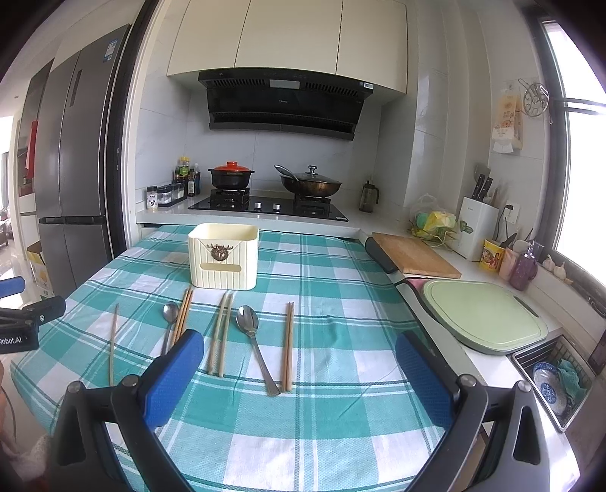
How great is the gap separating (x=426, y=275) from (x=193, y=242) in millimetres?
585

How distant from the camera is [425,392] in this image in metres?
0.076

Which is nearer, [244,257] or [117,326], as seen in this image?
[117,326]

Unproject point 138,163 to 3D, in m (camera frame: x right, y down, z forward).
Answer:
(-0.736, -0.450, 0.811)

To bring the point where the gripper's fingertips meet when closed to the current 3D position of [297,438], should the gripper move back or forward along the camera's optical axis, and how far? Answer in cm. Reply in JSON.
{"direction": "forward", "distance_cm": 9.8}

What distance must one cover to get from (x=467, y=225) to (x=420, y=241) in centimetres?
22.8

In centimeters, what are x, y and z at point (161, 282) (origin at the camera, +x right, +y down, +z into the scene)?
(-34.7, 5.1, 51.2)

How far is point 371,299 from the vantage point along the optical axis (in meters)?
0.556

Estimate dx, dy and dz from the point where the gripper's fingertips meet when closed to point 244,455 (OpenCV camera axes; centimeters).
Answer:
(-6.4, 18.9, 6.6)

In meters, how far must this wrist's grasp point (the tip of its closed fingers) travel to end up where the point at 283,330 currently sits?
0.310

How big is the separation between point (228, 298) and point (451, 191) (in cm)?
101.6

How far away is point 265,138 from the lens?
1296mm

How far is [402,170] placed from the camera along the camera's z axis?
100.8 cm

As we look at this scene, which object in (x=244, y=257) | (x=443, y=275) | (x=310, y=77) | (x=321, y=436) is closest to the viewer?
(x=321, y=436)

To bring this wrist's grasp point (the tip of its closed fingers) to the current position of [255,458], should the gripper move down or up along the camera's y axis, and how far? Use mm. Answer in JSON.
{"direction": "down", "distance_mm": 191}

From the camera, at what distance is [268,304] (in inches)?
19.62

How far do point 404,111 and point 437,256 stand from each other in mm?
808

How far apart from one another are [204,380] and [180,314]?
0.172 m

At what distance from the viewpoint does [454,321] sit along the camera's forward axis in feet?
1.177

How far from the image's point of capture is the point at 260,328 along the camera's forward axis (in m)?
0.424

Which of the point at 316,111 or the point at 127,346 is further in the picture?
the point at 316,111

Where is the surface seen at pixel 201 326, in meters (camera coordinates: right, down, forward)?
(-0.183, 0.121, 0.400)

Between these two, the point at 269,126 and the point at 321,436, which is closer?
the point at 321,436

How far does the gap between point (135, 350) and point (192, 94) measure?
155.3 centimetres

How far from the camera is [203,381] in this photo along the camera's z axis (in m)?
0.288

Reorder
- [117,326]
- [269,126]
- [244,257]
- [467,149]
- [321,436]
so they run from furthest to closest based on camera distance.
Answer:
1. [269,126]
2. [467,149]
3. [244,257]
4. [117,326]
5. [321,436]

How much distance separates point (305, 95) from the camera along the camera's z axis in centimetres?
103.4
